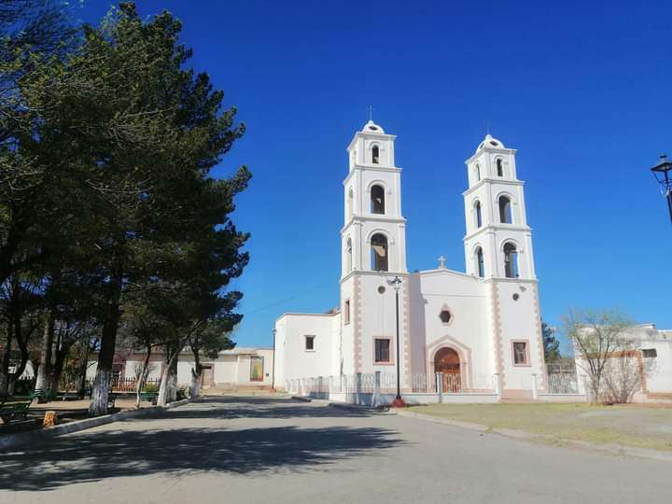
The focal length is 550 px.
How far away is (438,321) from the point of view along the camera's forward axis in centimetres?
3341

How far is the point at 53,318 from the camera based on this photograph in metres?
18.4

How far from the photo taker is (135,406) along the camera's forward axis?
2331 cm

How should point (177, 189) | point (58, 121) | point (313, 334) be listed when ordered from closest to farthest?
point (58, 121), point (177, 189), point (313, 334)

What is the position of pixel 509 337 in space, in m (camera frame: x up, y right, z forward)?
(-5.17, 10.48, 33.09)

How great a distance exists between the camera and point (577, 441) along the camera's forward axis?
34.5 ft

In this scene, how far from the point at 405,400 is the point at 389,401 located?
969mm

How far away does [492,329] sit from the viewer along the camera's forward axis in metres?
33.4

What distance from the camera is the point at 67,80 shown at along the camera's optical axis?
321 inches

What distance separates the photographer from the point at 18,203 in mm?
9453

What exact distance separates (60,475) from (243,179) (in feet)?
43.9

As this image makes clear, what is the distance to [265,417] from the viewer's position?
19078 mm

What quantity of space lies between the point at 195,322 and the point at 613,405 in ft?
65.4

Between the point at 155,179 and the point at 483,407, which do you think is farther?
the point at 483,407

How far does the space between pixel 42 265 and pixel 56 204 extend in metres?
4.26

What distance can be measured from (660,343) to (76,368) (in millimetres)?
40599

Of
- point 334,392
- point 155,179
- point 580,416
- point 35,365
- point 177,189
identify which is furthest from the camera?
point 35,365

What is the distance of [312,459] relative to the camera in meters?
8.72

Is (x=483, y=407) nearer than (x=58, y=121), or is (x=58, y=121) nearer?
(x=58, y=121)

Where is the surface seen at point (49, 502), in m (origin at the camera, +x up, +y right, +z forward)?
(-2.64, -3.01, 5.76)

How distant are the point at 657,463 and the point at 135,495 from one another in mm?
7548

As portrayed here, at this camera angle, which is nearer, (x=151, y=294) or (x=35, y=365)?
(x=151, y=294)

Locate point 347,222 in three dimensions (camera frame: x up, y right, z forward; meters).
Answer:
(1.89, 0.75, 35.09)
